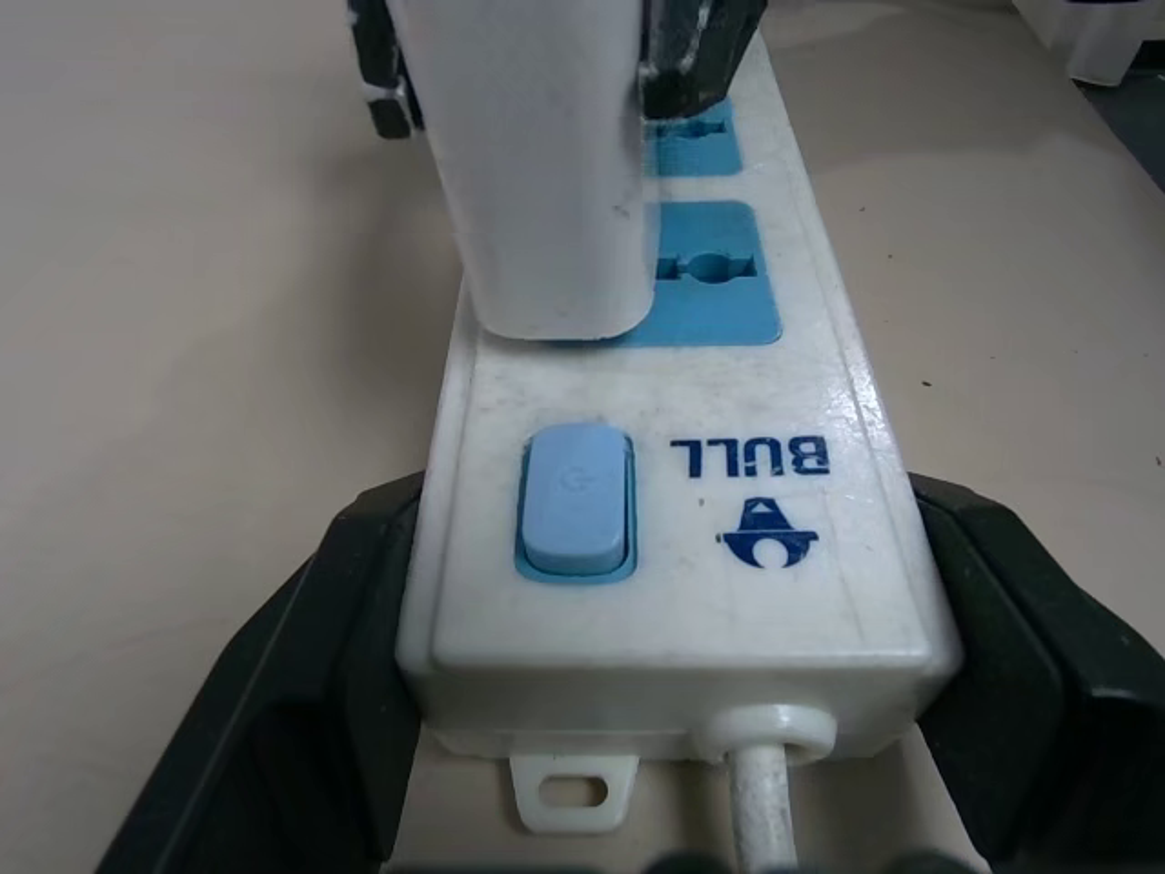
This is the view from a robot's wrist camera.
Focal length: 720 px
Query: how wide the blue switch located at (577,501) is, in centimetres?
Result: approx. 1 centimetre
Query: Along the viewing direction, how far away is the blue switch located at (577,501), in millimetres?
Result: approx. 77 millimetres
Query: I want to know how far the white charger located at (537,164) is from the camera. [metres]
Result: approx. 0.07 metres
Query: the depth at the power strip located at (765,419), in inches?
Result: approx. 3 inches
